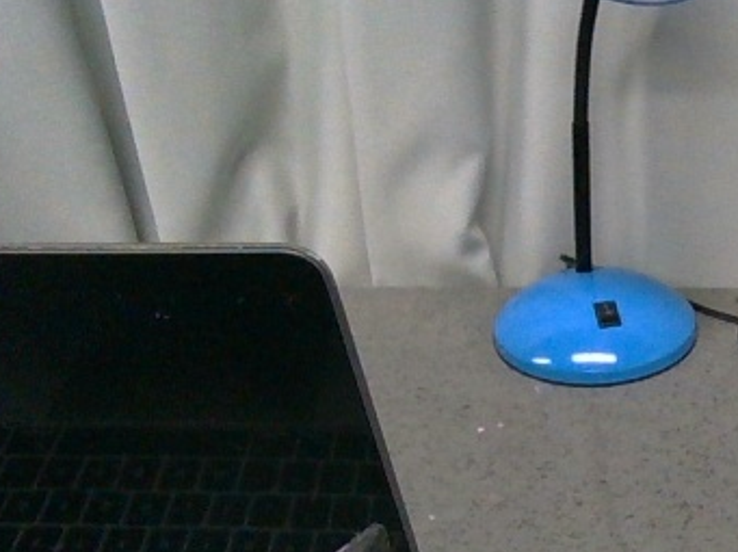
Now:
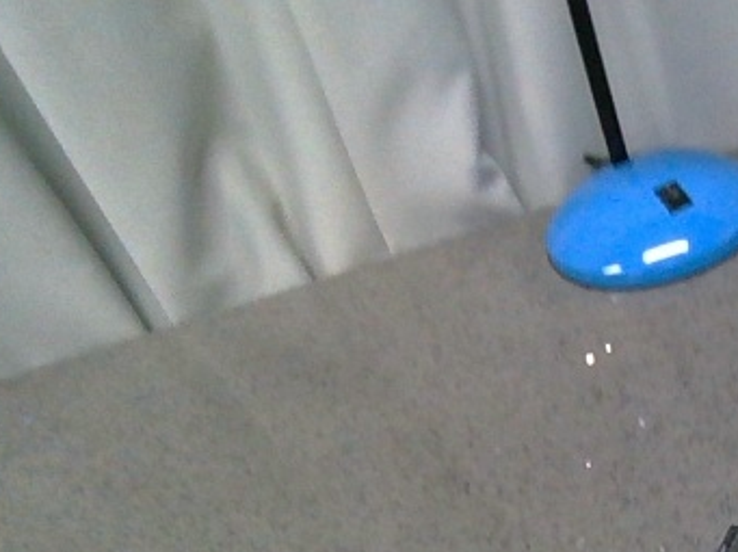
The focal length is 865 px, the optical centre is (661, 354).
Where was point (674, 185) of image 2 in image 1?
[611, 304]
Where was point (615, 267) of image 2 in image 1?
[544, 358]
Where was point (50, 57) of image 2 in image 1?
[142, 46]
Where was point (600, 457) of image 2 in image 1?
[443, 515]
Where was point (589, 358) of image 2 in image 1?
[480, 428]
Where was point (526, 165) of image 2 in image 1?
[511, 246]
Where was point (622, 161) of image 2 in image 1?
[585, 270]
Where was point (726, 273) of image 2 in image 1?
[628, 394]
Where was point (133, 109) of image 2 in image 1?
[195, 104]
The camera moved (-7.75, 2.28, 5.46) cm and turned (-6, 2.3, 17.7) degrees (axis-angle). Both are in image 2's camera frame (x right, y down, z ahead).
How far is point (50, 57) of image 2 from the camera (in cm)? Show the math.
Same point in image 1: (142, 46)
Lens distortion: too large to triangulate
Depth by eye ~ 47.0 cm
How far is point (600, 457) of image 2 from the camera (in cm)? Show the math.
Same point in image 1: (443, 515)
Lens distortion: small
With the camera's turn undone = (443, 515) rotated by (6, -2.3, -17.7) degrees = (456, 488)
Shift in x = 456 - 600 = -144 px
Pixels from centre = 456 - 661 = -205 px
Depth = (focal length * move right - pixels from centre * move ahead) / shift = (865 * (-7.75) - (-205) * 5.46) / (-144) = (-6703.75 - (-1119.3)) / (-144) = -5584.45 / (-144) = 38.8 cm
